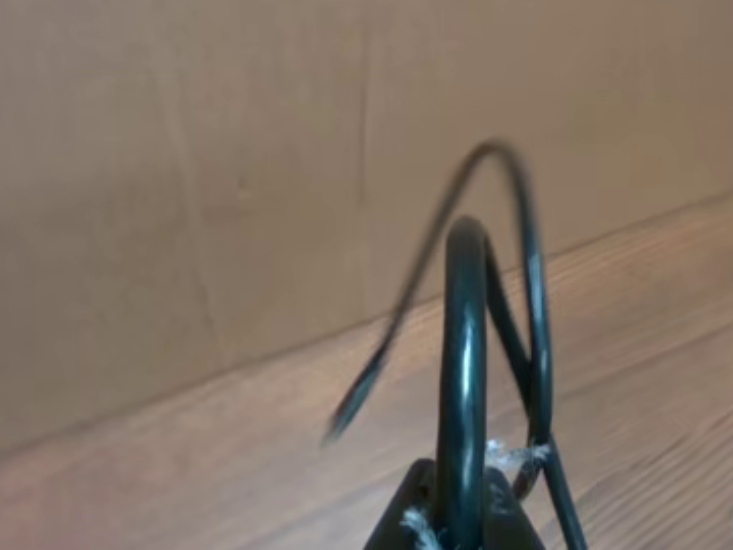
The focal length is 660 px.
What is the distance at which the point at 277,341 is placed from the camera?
0.681 meters

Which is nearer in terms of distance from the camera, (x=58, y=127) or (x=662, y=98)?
(x=58, y=127)

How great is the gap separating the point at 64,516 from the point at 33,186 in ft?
0.975

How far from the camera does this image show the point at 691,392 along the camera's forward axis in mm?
663

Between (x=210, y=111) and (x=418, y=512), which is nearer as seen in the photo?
(x=418, y=512)

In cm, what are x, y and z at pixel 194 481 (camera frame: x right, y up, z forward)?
(-14.8, -18.1, 61.2)

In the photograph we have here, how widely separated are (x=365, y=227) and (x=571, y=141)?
22.5 cm

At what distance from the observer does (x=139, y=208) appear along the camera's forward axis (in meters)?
0.497

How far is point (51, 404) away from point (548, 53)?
1.700ft

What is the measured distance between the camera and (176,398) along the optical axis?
2.186 ft

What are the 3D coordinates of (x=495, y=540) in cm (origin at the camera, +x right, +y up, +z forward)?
(1.4, -2.8, 6.8)

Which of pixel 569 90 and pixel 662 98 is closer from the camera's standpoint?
pixel 569 90

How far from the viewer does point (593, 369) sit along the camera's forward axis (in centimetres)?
68.3

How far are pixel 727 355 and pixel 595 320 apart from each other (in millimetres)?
154

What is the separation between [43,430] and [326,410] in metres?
0.245

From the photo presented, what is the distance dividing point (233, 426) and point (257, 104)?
0.316 meters

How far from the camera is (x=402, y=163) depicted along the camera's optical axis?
56.9 centimetres

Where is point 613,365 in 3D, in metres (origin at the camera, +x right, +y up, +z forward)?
(0.267, -0.098, 0.686)

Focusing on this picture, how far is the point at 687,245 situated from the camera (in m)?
0.802

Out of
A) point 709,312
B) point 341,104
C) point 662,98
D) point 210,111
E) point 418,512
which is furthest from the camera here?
point 709,312

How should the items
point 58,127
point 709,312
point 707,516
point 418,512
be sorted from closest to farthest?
point 418,512
point 58,127
point 707,516
point 709,312

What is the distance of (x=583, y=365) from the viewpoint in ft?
2.253

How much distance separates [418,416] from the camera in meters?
0.650
